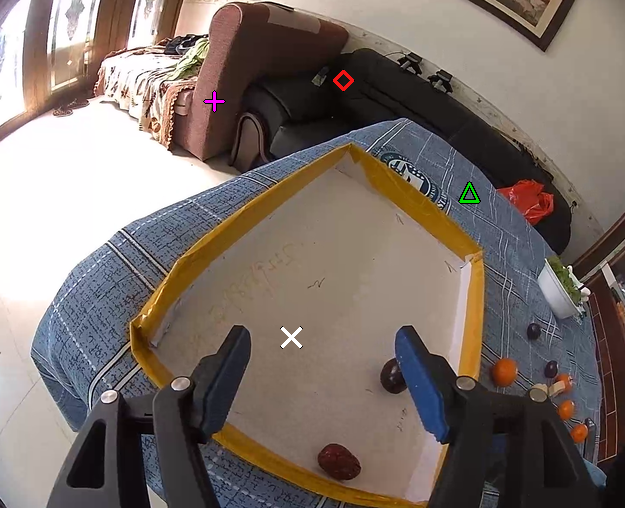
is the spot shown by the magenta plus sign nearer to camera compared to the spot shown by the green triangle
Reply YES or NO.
NO.
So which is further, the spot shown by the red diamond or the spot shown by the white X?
The spot shown by the red diamond.
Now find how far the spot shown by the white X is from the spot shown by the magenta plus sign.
Roughly 129.7 centimetres.
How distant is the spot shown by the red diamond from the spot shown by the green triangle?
Roughly 125.4 centimetres.
